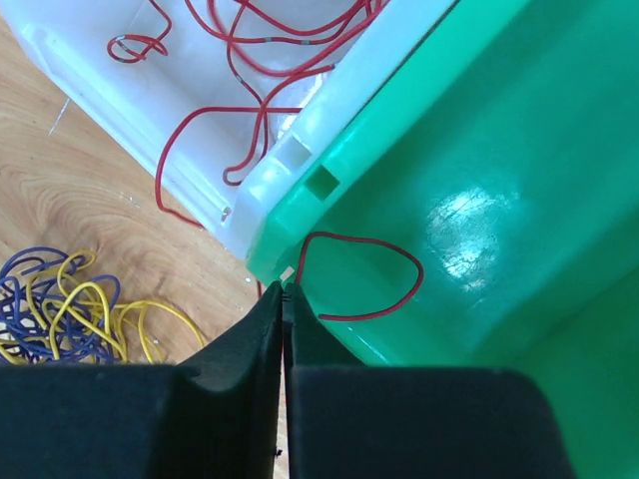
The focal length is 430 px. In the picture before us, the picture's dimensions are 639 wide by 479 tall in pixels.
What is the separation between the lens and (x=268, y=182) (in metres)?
0.109

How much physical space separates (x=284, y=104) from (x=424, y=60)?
92 mm

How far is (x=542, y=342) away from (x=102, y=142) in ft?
0.712

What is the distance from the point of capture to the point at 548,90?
0.517 ft

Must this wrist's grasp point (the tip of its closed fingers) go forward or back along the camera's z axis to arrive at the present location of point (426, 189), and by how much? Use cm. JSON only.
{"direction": "forward", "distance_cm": 2.5}

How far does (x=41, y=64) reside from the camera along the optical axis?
15.6 centimetres

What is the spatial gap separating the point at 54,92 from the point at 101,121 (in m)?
0.073

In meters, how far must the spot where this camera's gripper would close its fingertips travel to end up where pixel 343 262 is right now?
0.039

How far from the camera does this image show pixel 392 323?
178 mm

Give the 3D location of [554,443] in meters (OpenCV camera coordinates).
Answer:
(0.017, 0.015, 0.031)

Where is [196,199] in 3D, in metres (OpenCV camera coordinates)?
(-0.044, -0.014, 0.150)

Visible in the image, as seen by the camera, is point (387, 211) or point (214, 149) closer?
point (214, 149)

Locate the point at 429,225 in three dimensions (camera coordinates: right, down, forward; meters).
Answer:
(0.045, -0.006, 0.178)

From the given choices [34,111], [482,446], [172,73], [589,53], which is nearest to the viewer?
[482,446]

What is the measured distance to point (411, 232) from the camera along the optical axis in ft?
0.590

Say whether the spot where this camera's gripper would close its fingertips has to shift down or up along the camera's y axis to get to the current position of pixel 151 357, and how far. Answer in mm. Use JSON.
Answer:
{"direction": "down", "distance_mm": 45}

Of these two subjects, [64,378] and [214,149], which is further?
[214,149]

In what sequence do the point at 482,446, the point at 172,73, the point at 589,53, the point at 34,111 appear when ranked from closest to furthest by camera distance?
the point at 482,446 < the point at 589,53 < the point at 172,73 < the point at 34,111

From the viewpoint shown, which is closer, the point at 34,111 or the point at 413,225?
the point at 413,225

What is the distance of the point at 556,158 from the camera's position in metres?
0.163

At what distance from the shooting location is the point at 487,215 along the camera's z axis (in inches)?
6.79

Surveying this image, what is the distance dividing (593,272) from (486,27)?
0.121 m

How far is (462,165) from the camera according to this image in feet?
0.556

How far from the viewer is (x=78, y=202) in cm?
21.4

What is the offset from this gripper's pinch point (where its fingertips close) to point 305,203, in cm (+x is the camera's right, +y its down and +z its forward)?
(0.8, -2.8, -4.1)

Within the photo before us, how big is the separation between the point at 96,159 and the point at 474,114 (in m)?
0.174

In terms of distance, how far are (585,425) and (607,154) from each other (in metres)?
0.095
